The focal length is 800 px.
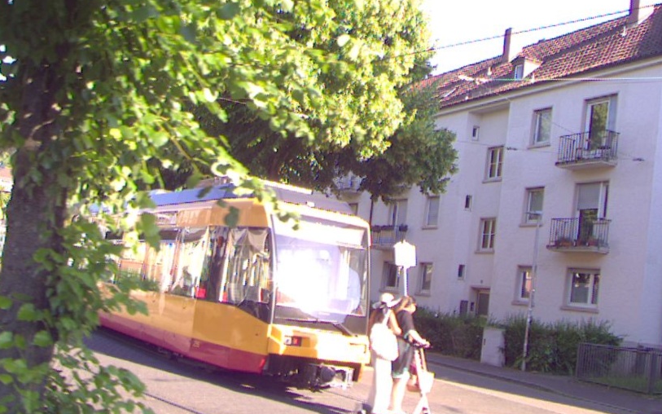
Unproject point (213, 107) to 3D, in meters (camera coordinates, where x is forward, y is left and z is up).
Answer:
(5.28, 0.77, 0.62)

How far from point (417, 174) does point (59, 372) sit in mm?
19044

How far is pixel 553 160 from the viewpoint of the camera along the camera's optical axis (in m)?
30.5

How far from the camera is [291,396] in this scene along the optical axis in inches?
502

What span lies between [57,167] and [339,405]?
8.70m

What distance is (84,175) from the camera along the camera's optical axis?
4697 millimetres

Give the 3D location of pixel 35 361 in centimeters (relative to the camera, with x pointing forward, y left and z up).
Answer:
(456, 174, -87)

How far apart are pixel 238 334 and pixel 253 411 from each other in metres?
2.23

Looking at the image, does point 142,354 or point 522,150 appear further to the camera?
point 522,150

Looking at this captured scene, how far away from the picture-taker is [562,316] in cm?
2888

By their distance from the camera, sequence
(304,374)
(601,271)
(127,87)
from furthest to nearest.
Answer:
(601,271)
(304,374)
(127,87)

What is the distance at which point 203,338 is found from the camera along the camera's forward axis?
1353 centimetres

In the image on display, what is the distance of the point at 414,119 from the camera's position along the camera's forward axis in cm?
2311

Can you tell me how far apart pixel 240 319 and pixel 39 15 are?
29.7 ft

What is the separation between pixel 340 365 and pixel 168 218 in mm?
4634

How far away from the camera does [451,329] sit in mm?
27682

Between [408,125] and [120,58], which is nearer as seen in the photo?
[120,58]

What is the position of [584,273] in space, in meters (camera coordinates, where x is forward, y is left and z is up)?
(30.84, -9.46, -2.43)

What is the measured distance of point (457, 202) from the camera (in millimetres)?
35154

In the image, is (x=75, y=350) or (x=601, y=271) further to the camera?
(x=601, y=271)

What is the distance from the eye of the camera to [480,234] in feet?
113

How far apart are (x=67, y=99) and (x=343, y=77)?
1.80 m

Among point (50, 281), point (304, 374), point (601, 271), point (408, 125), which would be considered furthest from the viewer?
point (601, 271)
